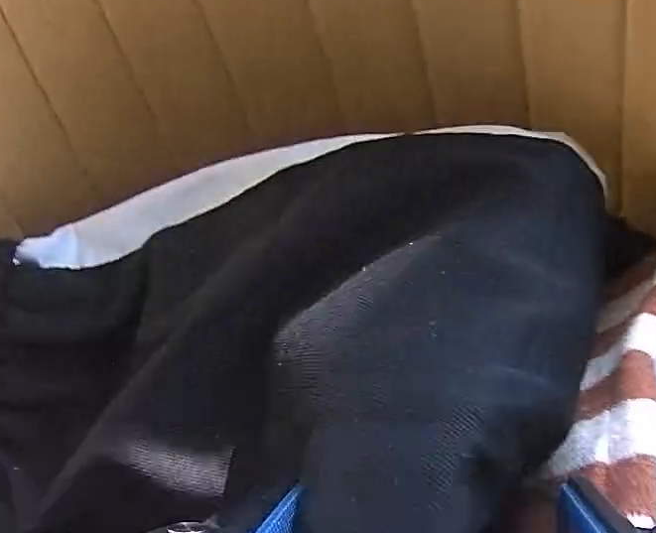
Depth reading at the surface at 315,1? Spell it out.
Answer: Two hundred fifty-nine millimetres
If I drew a straight line from the surface at 78,54 to the surface at 117,148, how long would it be? Spell it out.
Answer: Forty-eight millimetres
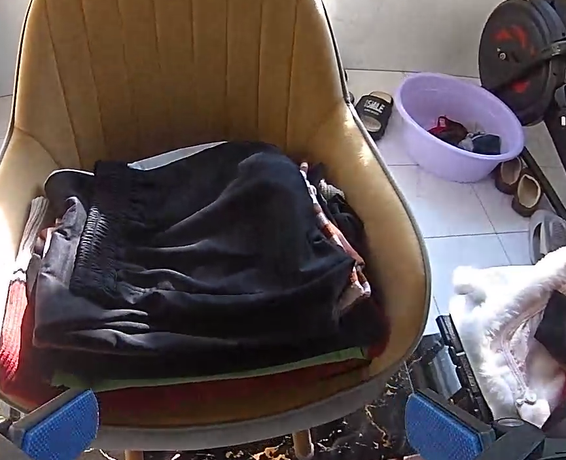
Depth reading at the tan ribbed upholstered chair seen at 177,61? Spell it out.
Answer: Six hundred fifty-two millimetres
If I drew a straight line from the lilac plastic basin seen at 459,123 to the tan ribbed upholstered chair seen at 177,61, how long would it be? Spell it out.
Answer: One thousand three hundred five millimetres
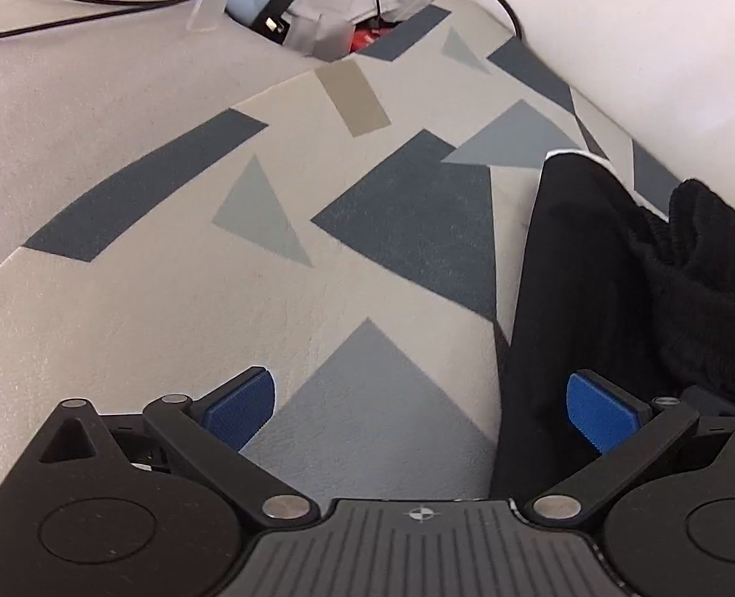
Depth reading at the patterned cloth seen at 182,300? Spell it out.
Answer: One hundred eighty-one millimetres
If I drew a straight line from the surface at 296,419 to the patterned cloth seen at 182,300, how long would it be? Spell it out.
Answer: Sixty-seven millimetres
